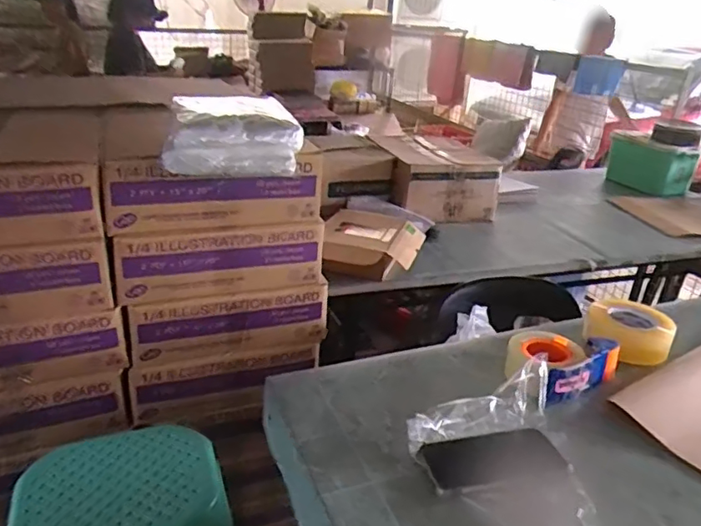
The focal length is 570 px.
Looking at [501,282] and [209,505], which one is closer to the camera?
[209,505]

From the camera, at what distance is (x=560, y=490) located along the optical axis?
0.639m

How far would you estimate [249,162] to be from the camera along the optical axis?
1070mm

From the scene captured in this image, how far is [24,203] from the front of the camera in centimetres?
116.0

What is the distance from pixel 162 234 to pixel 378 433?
60.5cm

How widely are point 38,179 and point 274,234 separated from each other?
46.6 cm

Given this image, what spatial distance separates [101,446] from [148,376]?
17.6 centimetres

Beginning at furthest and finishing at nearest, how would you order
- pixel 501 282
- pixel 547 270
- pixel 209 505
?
pixel 547 270 → pixel 501 282 → pixel 209 505

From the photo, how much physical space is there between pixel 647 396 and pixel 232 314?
79.9cm

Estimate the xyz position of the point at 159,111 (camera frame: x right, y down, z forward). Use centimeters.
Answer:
(-46.7, -37.1, 139.1)

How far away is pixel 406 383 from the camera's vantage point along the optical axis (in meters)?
0.837

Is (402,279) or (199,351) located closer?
(199,351)

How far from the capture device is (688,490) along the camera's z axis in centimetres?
67.7

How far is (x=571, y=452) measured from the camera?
710 millimetres

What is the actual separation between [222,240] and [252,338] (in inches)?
9.87

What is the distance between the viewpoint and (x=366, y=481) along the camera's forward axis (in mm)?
664

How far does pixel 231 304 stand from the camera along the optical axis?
1214 mm

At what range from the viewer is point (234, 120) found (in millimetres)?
1053

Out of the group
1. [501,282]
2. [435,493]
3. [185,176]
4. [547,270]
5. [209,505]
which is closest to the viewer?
[435,493]

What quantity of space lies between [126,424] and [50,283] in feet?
1.107

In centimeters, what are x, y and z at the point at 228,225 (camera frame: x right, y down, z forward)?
(-25.2, -7.6, 117.0)

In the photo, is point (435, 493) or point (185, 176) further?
point (185, 176)

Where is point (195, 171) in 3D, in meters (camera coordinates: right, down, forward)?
(-0.285, -0.168, 1.048)
